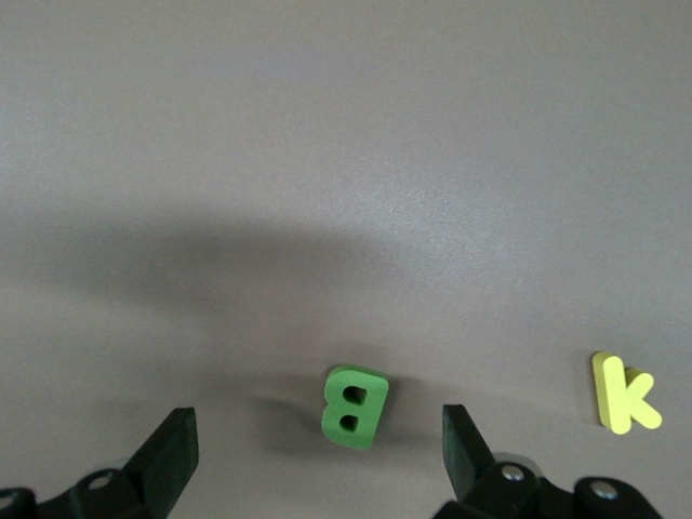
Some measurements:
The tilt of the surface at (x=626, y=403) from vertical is 89°.
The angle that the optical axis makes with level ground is 87°.
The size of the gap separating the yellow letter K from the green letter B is 8.7 cm.
